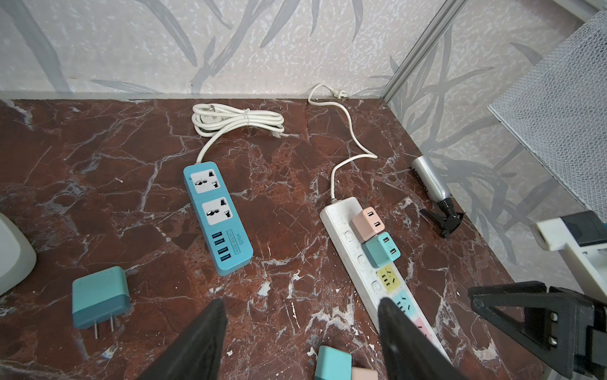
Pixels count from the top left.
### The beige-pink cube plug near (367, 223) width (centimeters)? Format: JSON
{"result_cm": 4.5}

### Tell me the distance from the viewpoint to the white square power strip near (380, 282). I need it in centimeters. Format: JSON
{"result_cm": 34.4}

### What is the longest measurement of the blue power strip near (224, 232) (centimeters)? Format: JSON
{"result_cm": 16.1}

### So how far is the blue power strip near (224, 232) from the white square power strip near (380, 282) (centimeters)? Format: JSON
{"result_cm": 25.4}

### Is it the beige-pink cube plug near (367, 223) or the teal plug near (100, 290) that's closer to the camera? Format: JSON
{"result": "teal plug"}

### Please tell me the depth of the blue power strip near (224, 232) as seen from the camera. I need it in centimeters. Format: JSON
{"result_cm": 29.6}

